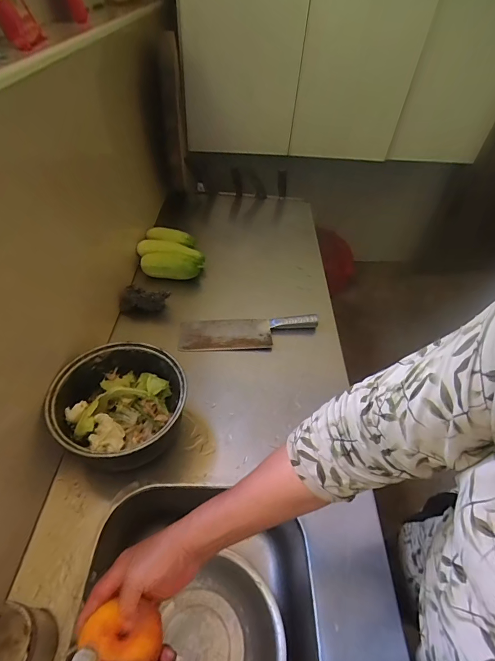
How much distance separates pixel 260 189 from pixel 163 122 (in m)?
0.38

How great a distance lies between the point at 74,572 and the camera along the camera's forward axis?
1.568 feet

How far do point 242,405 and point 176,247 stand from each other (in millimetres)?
490

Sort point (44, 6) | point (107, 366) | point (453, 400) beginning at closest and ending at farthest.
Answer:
point (453, 400) < point (107, 366) < point (44, 6)

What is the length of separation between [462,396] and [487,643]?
0.19 m

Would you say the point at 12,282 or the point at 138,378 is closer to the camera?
the point at 138,378

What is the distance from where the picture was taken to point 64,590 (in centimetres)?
46.4

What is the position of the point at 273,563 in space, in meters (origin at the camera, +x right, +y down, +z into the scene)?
(0.047, 0.425, 0.638)

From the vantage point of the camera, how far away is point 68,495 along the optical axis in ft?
1.79

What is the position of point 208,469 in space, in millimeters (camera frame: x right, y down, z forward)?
(-65, 232, 585)

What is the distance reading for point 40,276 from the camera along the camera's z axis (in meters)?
0.91

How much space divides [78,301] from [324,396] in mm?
700

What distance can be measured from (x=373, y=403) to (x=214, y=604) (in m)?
0.50

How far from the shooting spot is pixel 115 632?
364mm

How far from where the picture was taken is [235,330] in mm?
793

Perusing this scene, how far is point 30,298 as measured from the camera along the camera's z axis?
35.92 inches

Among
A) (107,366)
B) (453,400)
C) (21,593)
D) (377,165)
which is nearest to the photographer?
(453,400)

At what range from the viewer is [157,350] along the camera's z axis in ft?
2.04

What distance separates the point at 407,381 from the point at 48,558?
0.53 m

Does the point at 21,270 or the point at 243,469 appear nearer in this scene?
the point at 243,469

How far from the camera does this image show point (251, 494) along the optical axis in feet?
1.22

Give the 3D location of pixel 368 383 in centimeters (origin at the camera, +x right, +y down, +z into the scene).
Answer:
(12.4, 5.4, 35.9)

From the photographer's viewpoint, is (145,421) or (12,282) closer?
(145,421)
